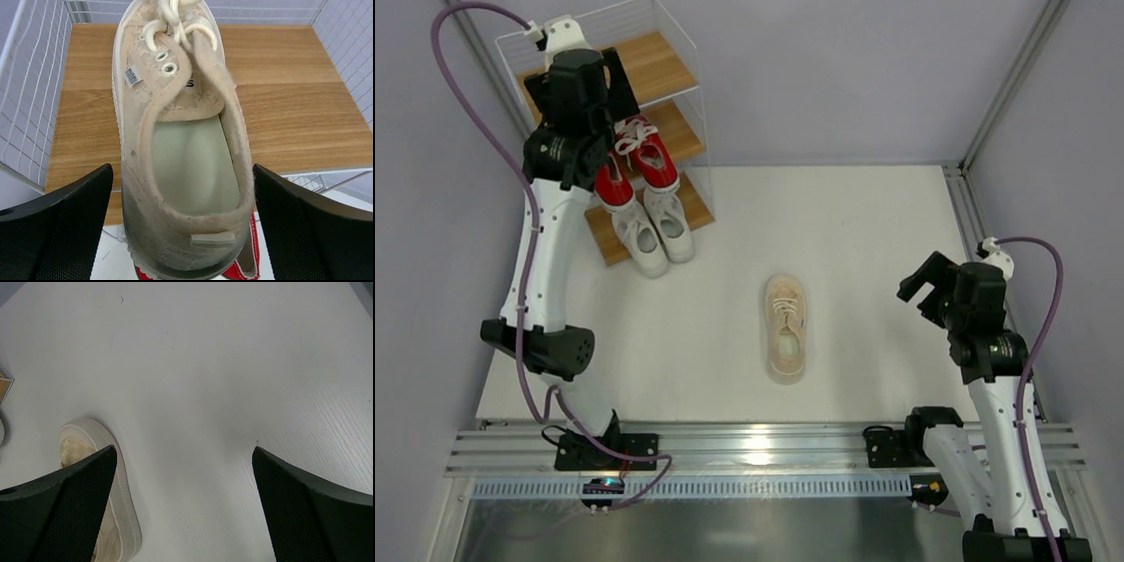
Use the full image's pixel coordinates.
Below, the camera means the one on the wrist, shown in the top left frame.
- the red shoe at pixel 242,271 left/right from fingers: right 2.4 inches
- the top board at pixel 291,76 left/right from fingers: right 4.6 inches
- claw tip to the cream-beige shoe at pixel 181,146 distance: 1.3 inches
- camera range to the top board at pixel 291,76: 9.6 inches
